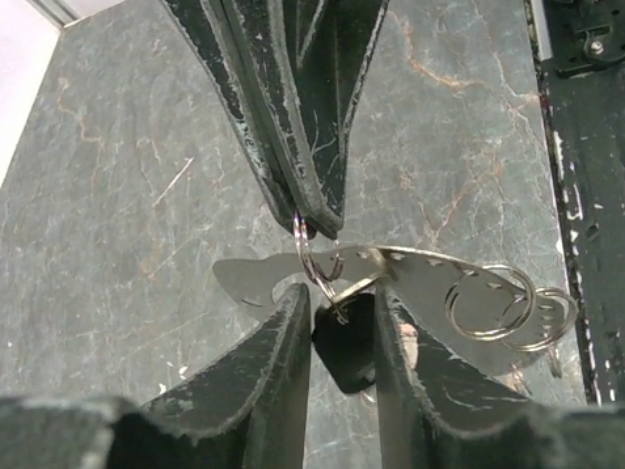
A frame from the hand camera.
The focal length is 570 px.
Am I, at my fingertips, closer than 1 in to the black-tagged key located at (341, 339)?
Yes.
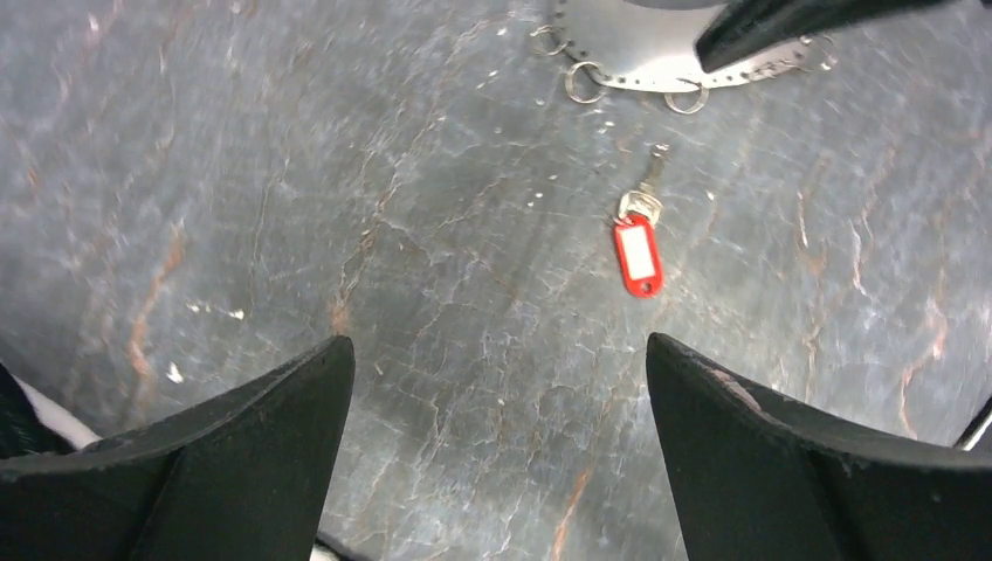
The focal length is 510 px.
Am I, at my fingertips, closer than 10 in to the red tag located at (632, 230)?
Yes.
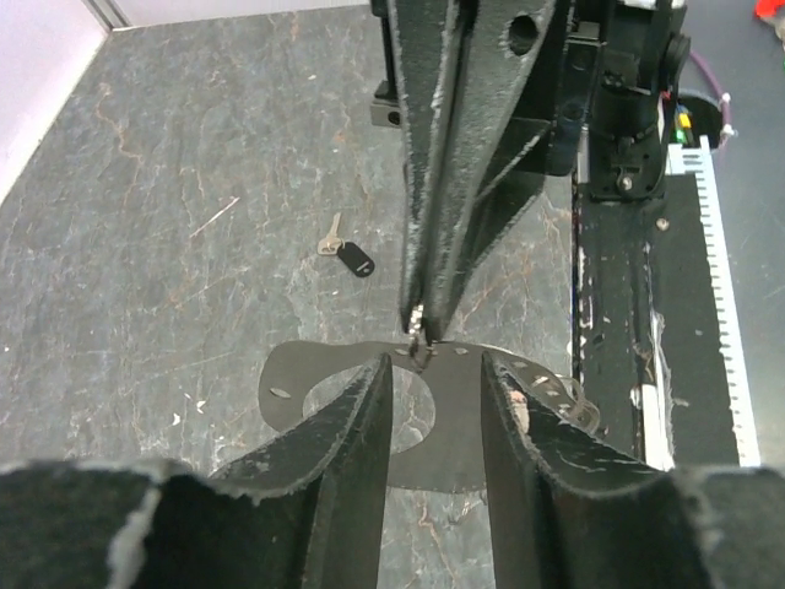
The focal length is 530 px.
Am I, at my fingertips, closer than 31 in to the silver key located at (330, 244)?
Yes.
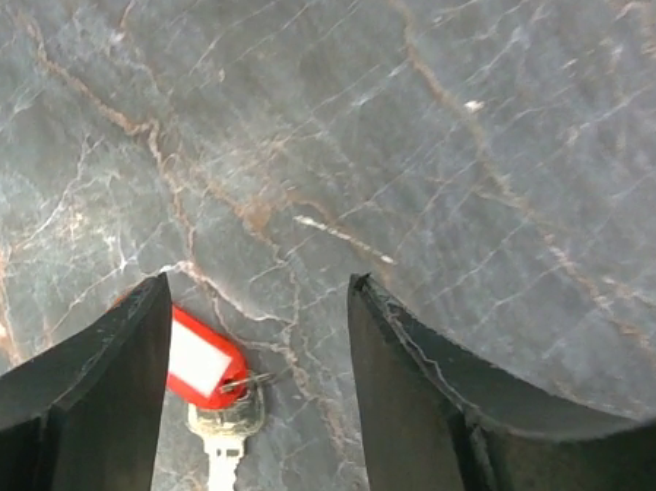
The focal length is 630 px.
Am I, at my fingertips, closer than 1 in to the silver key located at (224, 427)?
No.
